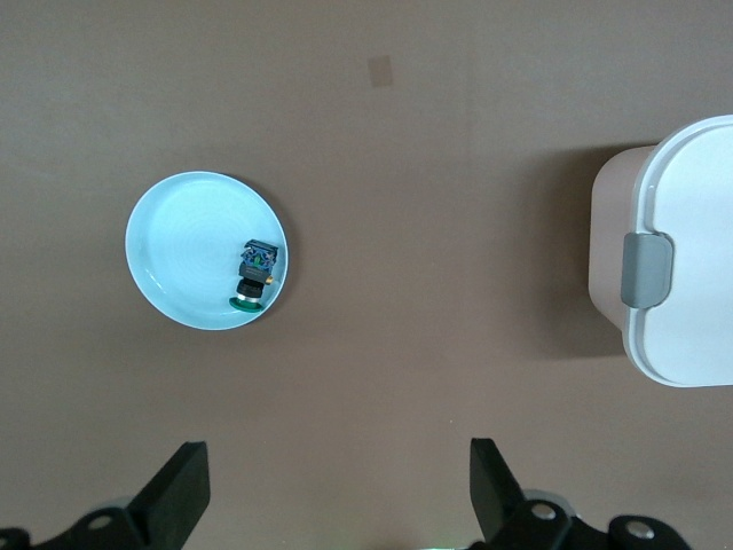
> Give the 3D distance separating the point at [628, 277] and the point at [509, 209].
16.3 centimetres
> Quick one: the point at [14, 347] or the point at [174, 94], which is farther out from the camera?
the point at [14, 347]
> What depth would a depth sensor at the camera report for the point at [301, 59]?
46.6 centimetres
